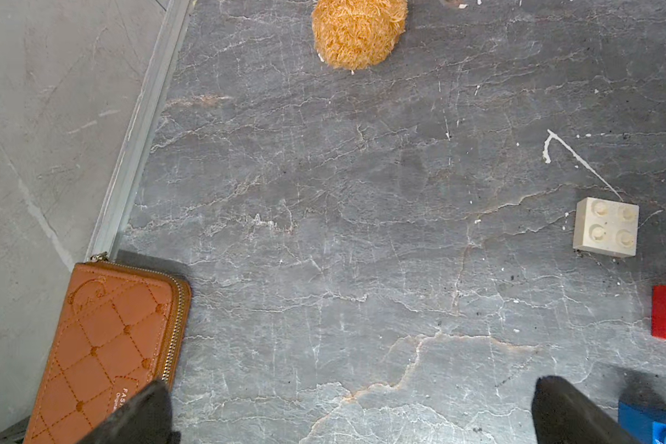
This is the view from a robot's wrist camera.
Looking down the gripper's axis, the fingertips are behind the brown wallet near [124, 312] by 15.4 cm.
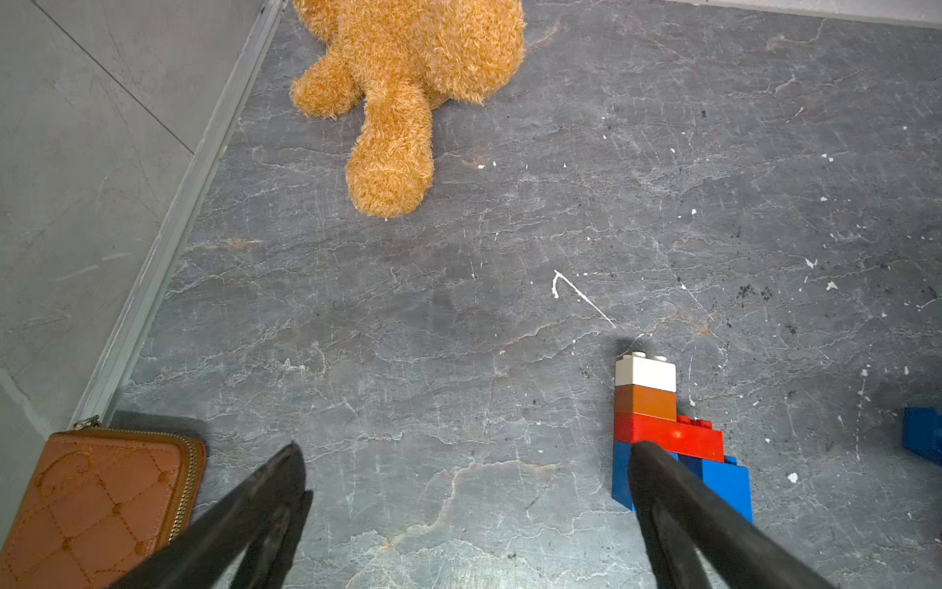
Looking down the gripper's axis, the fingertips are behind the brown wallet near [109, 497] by 7.1 cm.
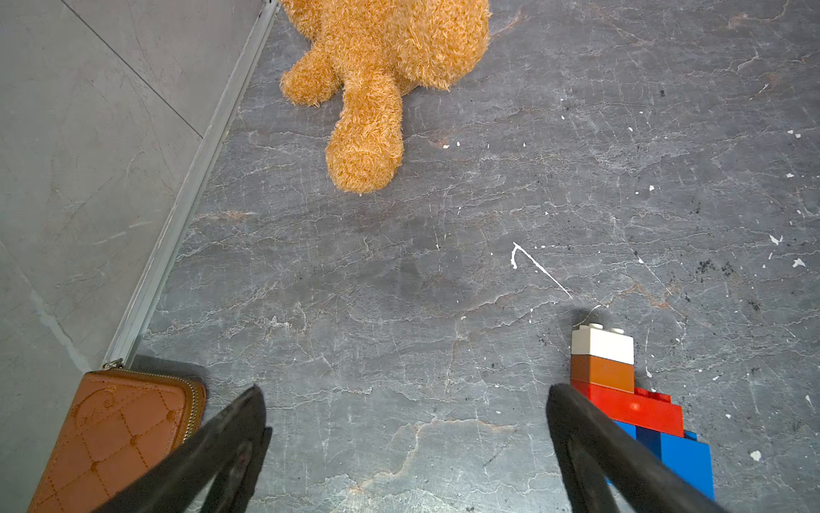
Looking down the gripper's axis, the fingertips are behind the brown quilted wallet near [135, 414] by 8.5 cm.
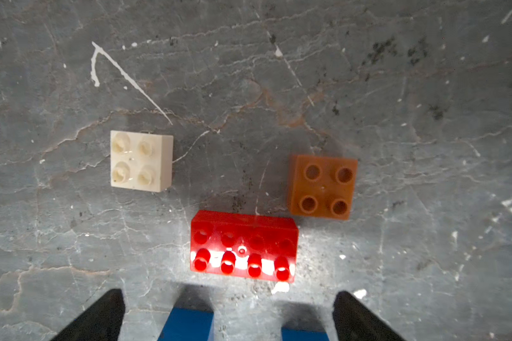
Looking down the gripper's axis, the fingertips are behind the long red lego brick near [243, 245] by 3.4 cm.
